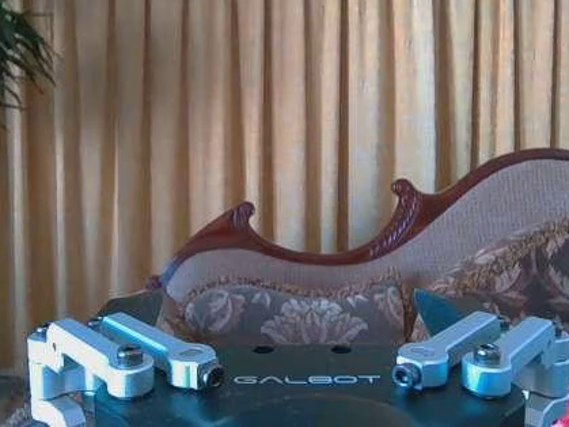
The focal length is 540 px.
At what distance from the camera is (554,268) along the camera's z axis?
1646mm

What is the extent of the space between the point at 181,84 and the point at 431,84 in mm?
1108

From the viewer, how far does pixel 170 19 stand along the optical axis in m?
2.312

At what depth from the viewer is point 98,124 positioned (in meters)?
2.346

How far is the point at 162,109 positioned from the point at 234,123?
329 millimetres

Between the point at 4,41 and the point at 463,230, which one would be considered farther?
the point at 463,230

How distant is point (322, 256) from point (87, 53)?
1.384 metres

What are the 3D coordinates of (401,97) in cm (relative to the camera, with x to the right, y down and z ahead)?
(52.0, -52.1, 238.3)

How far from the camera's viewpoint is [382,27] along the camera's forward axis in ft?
7.715

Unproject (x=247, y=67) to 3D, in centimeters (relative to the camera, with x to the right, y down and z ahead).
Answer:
(-16.6, -65.5, 235.1)

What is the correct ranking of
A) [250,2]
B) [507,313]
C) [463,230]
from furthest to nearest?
[250,2] > [463,230] > [507,313]

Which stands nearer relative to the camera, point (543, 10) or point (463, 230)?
point (463, 230)

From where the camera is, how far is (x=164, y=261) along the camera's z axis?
243.3 centimetres

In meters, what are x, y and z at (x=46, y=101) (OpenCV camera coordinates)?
(-1.065, -0.501, 2.315)

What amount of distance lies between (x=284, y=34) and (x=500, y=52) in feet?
3.253

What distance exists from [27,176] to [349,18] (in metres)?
1.606

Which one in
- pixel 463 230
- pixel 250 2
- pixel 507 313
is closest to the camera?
pixel 507 313

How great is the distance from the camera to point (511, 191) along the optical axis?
1876 millimetres

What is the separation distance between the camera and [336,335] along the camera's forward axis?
162.1cm

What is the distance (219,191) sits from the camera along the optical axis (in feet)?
7.841

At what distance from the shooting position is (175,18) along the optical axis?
2313 millimetres

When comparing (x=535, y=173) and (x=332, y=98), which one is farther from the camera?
(x=332, y=98)

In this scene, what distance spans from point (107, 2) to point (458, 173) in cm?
175.0
